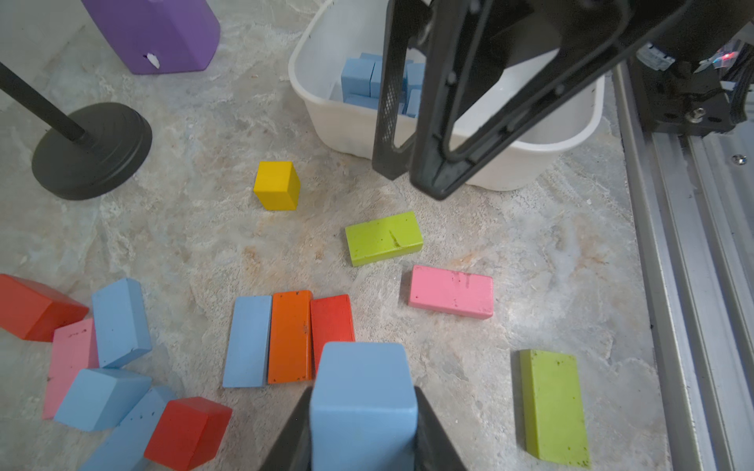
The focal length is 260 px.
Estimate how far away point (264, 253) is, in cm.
22.7
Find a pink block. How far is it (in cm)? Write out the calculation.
Position in the image: (449, 291)
Edges: (411, 286), (494, 299)
Size in pixels = √((494 - 411)² + (299 - 286)²) = 84 px
True size ≈ 6.0 cm
Depth = focal length × true size / size in pixels = 260 × 6.0 / 84 = 18.6 cm
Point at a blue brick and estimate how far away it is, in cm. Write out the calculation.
Position in the image: (362, 406)
Edges: (310, 406), (417, 406)
Size in pixels = 417 - 310 = 107 px
True size ≈ 2.9 cm
Depth = focal length × true size / size in pixels = 260 × 2.9 / 107 = 7.0 cm
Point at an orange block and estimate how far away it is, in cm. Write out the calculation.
Position in the image: (291, 365)
Edges: (270, 337), (311, 337)
Size in pixels = 311 - 270 = 41 px
True size ≈ 2.9 cm
Depth = focal length × true size / size in pixels = 260 × 2.9 / 41 = 18.4 cm
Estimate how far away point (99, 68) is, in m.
0.334
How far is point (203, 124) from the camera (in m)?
0.288
